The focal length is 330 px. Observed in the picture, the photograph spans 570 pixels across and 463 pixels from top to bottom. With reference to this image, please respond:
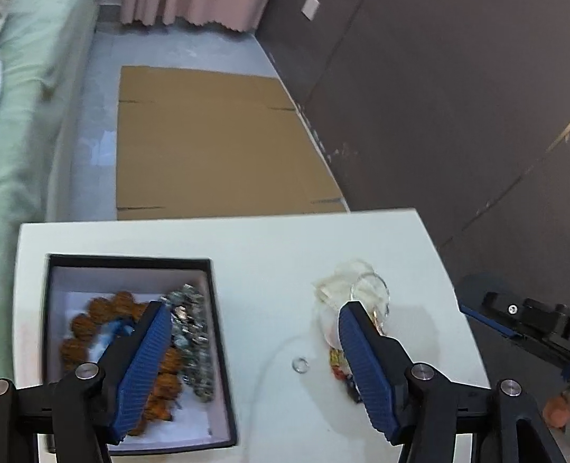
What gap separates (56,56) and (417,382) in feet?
1.91

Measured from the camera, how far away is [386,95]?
0.83 metres

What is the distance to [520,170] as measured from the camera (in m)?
0.53

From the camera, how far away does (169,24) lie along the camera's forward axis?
126.6 centimetres

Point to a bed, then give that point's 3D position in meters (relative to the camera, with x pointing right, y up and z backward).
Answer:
(49,66), at (-0.338, 0.242, -0.337)

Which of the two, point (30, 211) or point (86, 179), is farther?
point (86, 179)

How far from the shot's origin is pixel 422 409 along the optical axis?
0.213 feet

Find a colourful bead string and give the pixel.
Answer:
(339, 372)

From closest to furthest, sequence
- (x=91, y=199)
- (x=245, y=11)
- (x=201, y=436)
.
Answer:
(x=201, y=436), (x=91, y=199), (x=245, y=11)

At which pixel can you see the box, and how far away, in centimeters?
(222, 383), 16.2 centimeters

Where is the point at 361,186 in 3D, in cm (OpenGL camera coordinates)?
(23.2, 13.6, -96.2)

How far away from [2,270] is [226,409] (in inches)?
8.13

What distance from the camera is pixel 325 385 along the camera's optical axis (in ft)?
0.78

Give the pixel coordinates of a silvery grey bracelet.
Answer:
(192, 330)

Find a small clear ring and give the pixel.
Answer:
(298,364)

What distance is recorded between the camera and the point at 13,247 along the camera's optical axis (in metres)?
0.21

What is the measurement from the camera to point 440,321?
31.8 cm

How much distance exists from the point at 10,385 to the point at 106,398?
0.097 feet

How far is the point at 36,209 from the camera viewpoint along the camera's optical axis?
278 mm

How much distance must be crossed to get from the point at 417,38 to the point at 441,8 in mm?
115

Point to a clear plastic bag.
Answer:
(351, 287)

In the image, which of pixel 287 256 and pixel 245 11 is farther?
pixel 245 11

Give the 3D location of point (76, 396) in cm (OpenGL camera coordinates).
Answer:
(-4.8, -4.0, -5.9)
